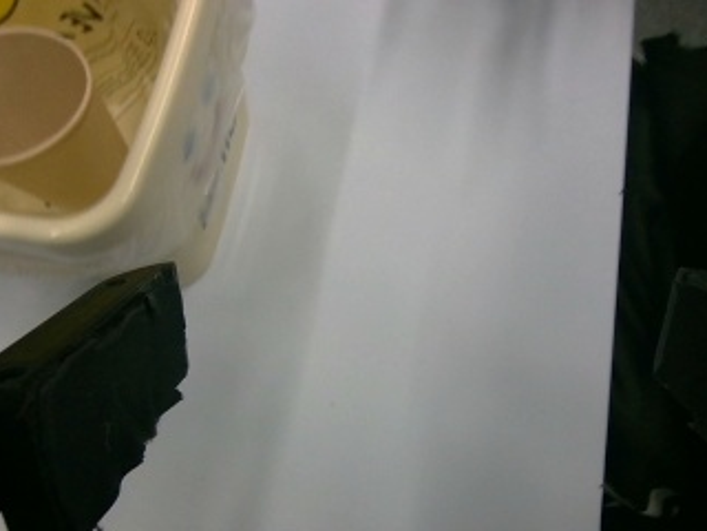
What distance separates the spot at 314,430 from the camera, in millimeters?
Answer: about 288 millimeters
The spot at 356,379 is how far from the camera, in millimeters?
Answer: about 296 millimeters
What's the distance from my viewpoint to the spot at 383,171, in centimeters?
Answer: about 32.6 centimeters
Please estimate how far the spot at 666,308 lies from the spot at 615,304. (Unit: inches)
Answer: about 1.3 inches
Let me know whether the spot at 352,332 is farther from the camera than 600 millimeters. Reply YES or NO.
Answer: NO
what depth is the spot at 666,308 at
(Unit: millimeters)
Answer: about 317 millimeters
